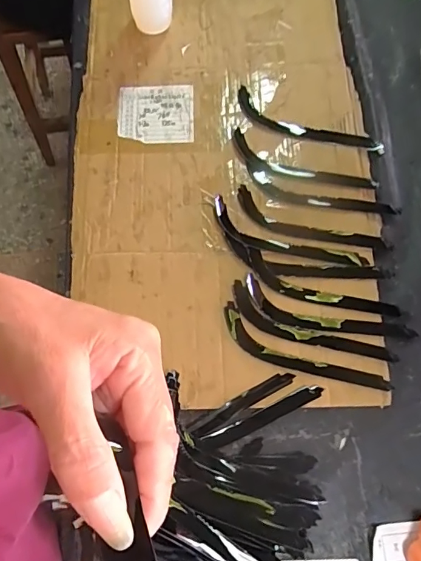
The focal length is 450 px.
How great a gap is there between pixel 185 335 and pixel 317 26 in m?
0.550

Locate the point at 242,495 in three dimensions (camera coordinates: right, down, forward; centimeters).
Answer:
(3.5, 23.2, 46.9)

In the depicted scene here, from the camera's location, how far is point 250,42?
77.2cm

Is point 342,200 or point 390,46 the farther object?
point 390,46

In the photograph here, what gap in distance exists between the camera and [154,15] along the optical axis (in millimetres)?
753

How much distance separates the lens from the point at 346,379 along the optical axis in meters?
0.547

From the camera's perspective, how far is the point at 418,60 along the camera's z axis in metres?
0.768

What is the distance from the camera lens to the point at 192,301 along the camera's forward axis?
0.582 metres

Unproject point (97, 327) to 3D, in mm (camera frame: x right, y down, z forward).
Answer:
(-44, 19, 174)

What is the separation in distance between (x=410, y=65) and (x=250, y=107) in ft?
0.866

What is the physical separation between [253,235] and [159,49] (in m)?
0.360

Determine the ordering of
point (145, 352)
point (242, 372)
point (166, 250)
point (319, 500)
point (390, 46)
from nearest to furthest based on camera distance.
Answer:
point (145, 352), point (319, 500), point (242, 372), point (166, 250), point (390, 46)

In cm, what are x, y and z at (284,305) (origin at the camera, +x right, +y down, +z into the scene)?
(9.3, 3.4, 58.3)

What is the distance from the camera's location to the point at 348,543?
0.478 metres

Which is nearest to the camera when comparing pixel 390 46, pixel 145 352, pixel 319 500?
pixel 145 352

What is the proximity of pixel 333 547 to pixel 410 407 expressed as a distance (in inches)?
7.26

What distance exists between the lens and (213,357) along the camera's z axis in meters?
0.555

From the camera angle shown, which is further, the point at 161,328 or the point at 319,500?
the point at 161,328

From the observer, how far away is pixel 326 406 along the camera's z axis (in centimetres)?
53.2

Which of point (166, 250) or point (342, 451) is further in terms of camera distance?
point (166, 250)

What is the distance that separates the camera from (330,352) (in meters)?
0.559

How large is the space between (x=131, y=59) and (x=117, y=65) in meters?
0.023

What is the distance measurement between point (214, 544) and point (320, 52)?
2.328 ft
